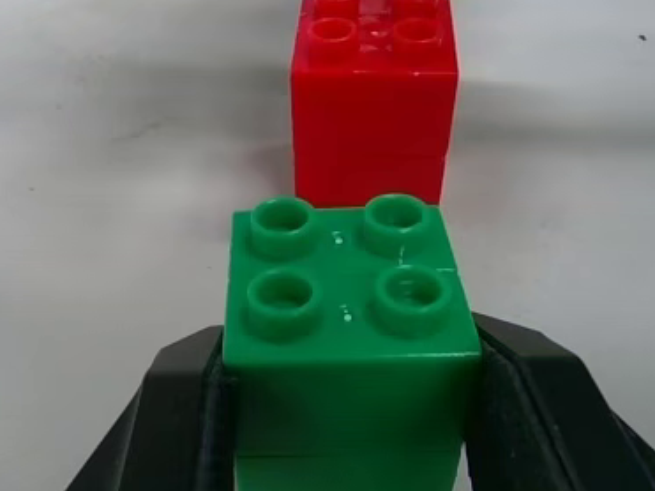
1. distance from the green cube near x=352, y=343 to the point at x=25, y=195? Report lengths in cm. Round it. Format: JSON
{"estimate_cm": 11}
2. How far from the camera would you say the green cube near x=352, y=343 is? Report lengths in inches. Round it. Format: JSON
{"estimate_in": 3}
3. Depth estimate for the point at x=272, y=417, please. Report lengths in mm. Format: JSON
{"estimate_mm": 86}
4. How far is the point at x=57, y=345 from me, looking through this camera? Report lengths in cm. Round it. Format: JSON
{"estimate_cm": 12}
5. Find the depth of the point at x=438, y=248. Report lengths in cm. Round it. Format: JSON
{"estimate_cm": 10}
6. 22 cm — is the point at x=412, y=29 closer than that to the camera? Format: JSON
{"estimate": true}
